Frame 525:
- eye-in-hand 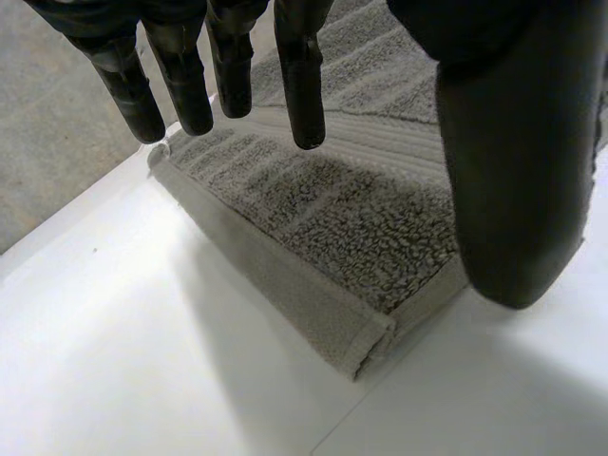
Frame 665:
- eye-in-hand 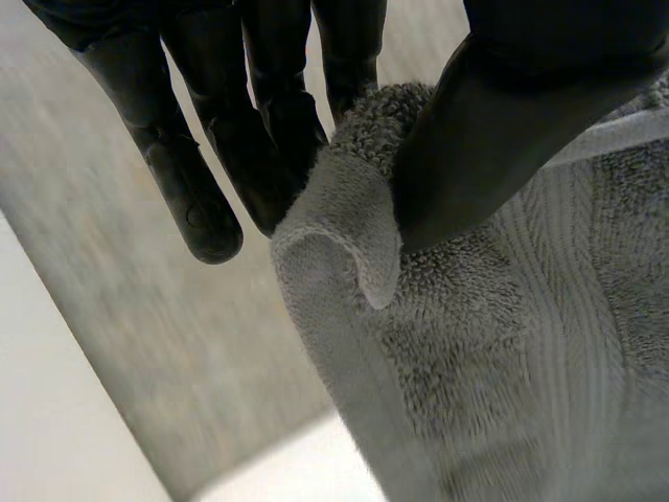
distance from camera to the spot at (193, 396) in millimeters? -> 579
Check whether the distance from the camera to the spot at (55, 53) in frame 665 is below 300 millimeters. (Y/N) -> N
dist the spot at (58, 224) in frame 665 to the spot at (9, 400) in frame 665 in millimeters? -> 236
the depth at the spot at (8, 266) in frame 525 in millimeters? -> 440
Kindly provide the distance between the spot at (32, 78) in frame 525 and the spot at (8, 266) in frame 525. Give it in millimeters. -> 236
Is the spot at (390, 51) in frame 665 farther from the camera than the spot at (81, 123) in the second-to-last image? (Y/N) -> Y
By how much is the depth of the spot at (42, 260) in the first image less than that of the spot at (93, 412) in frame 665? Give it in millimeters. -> 121
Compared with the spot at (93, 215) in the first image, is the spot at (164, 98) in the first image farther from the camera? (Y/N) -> Y
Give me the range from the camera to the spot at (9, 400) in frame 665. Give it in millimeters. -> 400
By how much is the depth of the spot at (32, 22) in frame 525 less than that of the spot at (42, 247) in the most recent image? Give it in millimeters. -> 88
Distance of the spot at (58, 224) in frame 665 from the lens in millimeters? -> 540
